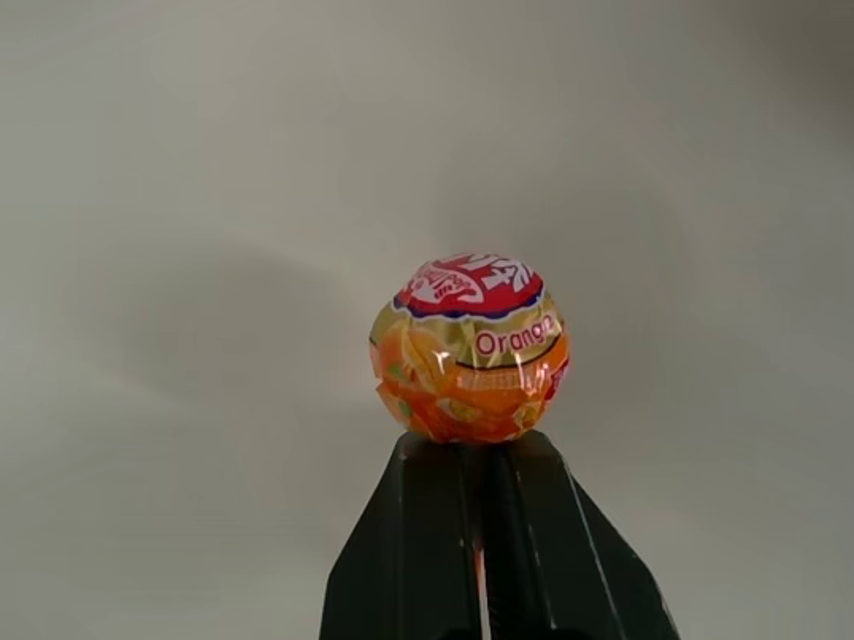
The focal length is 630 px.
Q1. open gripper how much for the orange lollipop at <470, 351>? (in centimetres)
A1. 2.7

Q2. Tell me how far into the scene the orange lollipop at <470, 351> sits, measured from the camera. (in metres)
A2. 0.079

